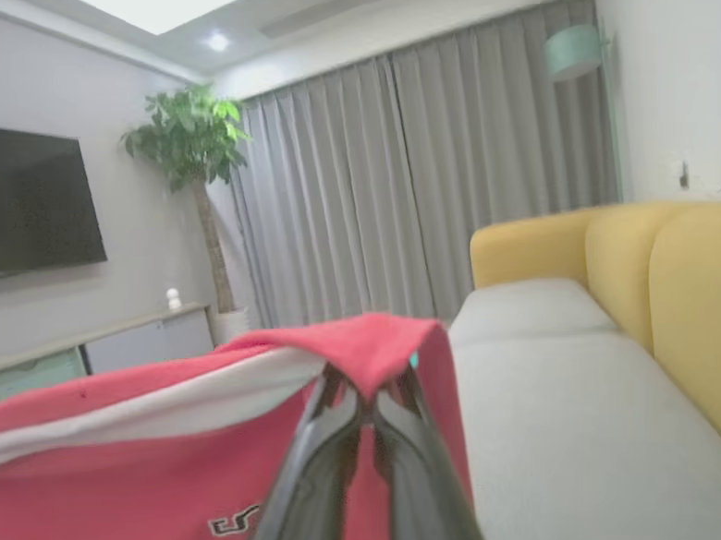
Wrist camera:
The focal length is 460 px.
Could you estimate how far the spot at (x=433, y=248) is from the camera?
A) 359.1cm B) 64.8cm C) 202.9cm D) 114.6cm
A)

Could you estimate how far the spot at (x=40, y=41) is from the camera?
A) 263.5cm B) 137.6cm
A)

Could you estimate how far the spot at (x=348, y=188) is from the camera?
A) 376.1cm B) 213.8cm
A)

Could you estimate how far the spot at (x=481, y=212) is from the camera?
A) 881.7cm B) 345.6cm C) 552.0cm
B)

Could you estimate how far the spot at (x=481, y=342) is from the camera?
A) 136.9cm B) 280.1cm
A)

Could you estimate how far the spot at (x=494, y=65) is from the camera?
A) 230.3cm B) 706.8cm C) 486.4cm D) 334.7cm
D)

